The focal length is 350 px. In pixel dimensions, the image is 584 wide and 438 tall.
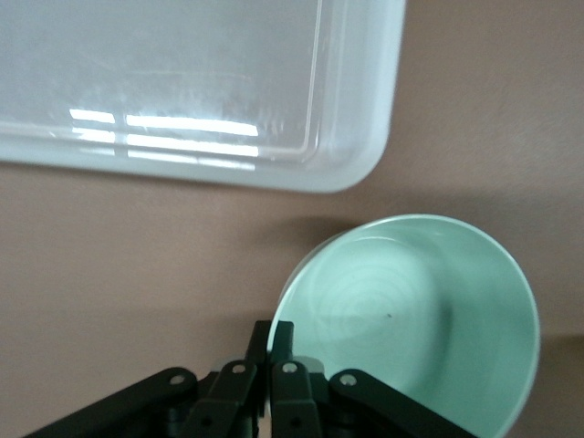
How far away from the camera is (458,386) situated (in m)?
0.173

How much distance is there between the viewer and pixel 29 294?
7.28 inches

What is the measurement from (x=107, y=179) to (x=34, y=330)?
0.092 metres

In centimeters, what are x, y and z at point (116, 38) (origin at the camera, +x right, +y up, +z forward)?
(-8.7, 9.0, 17.1)

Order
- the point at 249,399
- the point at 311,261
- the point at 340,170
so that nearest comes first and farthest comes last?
the point at 249,399, the point at 311,261, the point at 340,170

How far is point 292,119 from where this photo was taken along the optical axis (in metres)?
0.176

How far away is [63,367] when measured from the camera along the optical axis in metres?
0.190

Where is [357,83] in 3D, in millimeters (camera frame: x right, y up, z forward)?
(31, 68, 173)

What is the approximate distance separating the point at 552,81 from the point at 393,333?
150 millimetres

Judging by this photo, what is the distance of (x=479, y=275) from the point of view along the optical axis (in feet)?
0.538

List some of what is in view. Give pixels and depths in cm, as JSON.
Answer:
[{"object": "bowl", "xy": [420, 311], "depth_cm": 18.7}]

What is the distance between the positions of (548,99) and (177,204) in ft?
0.633

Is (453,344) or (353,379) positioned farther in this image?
(453,344)

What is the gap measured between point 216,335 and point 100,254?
74mm

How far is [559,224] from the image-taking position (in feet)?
0.596

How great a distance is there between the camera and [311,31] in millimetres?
171

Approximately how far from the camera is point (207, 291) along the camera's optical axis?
0.607 ft

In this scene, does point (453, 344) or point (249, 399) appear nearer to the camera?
point (249, 399)
